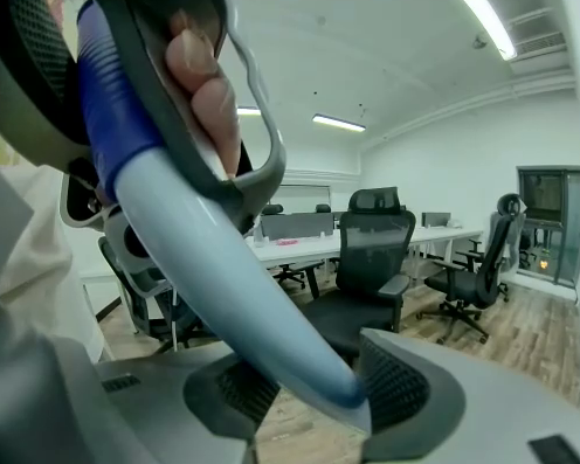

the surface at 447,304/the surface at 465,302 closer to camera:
the surface at 465,302
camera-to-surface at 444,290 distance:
1.09 meters
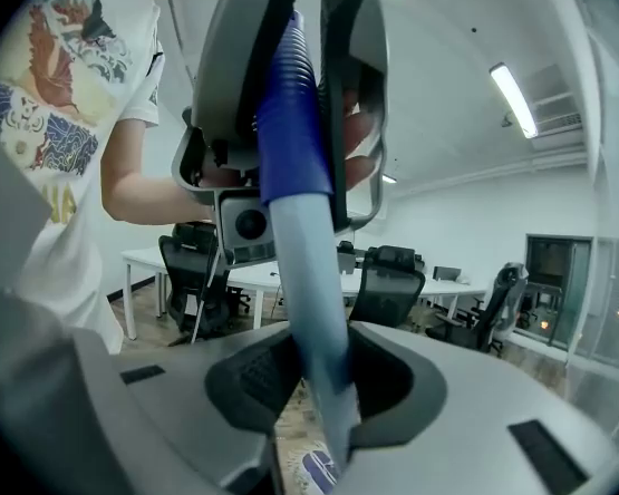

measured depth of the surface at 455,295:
1.93 meters
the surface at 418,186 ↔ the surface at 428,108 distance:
2.31 meters
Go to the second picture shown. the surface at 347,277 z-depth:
2.03 meters
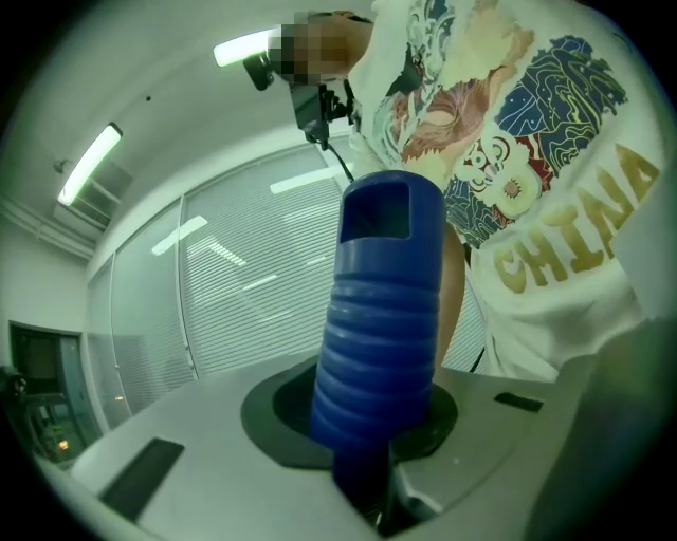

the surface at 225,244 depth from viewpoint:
0.91 meters
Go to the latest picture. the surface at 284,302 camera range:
0.83 meters
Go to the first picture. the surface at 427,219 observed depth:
2.38 meters
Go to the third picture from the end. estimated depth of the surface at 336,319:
0.96 meters
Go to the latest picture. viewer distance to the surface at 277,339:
0.78 meters
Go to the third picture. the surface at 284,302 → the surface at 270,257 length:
0.28 meters
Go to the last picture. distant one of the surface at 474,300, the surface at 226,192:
the surface at 226,192
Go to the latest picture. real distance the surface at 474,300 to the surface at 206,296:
1.71 meters
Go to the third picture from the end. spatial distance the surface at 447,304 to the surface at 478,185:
2.29 meters
